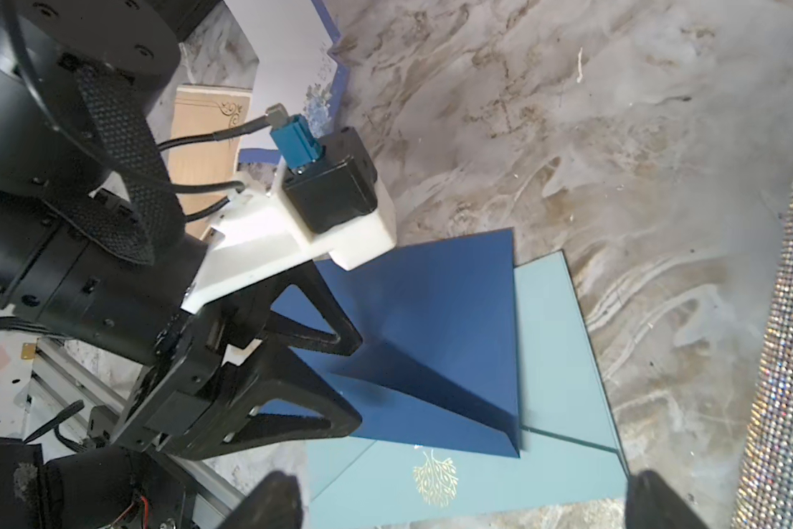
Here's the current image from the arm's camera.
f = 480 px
**Question:** A curtain drawn across the picture starting from the left side would cover which first, the white blue-edged card at <279, 9> or the light blue envelope at <458, 487>?
**Answer:** The white blue-edged card

**Question:** Suppose the light blue envelope at <458, 487> is moved to where the white blue-edged card at <279, 9> now sits. Which way does it go in the image, right or left?
**Answer:** Left

